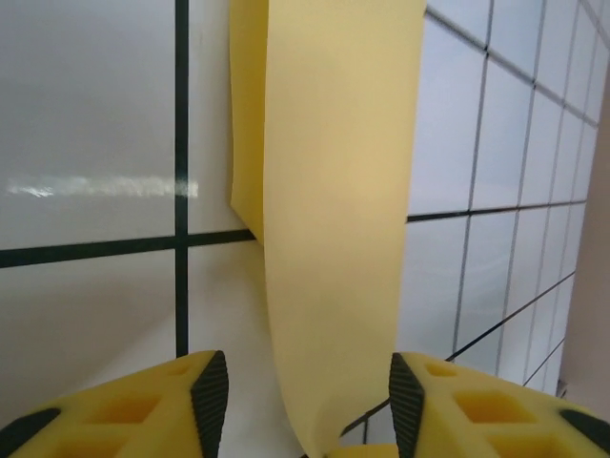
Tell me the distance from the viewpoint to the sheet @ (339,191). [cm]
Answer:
Approximately 14.8 centimetres.
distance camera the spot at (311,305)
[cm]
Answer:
The spot at (311,305) sits about 14.6 centimetres away.
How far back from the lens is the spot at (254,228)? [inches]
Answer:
It's about 4.9 inches away.
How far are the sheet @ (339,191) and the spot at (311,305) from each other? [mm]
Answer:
Best guess: 46 millimetres.
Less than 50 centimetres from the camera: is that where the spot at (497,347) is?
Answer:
yes
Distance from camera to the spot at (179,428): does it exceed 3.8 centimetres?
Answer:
yes
